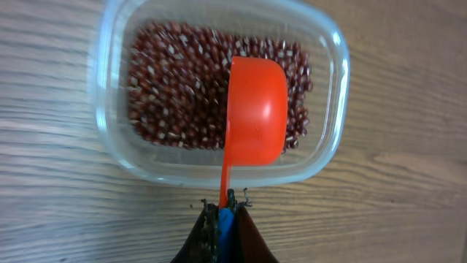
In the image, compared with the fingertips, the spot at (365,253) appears lower.
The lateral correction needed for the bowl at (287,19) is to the right.
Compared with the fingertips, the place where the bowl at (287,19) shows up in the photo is higher.
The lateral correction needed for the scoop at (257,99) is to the right.
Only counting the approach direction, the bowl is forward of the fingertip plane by 7 inches.
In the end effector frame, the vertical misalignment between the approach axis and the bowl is 3 inches up.
